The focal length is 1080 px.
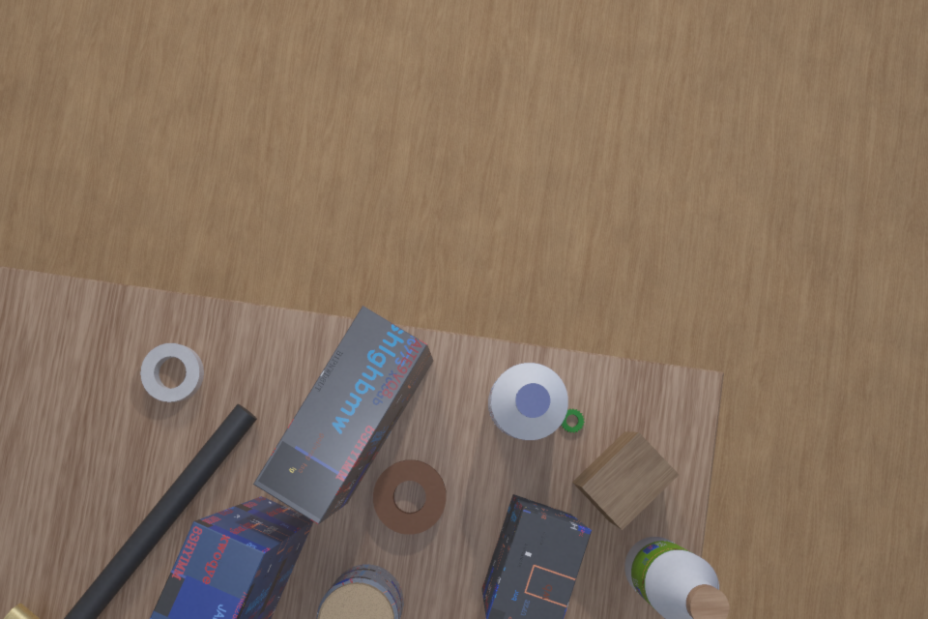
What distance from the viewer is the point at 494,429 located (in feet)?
3.522

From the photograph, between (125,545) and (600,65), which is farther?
(600,65)

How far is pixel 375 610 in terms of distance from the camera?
3.076 ft

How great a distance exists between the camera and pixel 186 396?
105.6cm

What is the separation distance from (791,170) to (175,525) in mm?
1223

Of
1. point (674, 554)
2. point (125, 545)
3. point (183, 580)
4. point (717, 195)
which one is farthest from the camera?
point (717, 195)

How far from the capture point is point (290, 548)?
37.46 inches

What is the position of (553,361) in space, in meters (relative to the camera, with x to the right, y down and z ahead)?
(0.090, 0.052, 1.081)

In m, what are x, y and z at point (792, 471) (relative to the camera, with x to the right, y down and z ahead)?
(0.541, 0.267, 1.777)

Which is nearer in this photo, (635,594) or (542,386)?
(542,386)

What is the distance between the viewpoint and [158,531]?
1038mm

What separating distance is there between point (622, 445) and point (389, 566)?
0.260 metres

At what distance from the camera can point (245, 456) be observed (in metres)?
1.069

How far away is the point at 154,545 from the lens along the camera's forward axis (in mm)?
1043

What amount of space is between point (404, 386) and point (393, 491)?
0.204 metres

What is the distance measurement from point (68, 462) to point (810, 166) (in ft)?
4.278

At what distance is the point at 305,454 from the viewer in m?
0.847

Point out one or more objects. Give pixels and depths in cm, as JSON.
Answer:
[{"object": "bottle", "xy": [528, 401], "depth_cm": 93.0}]
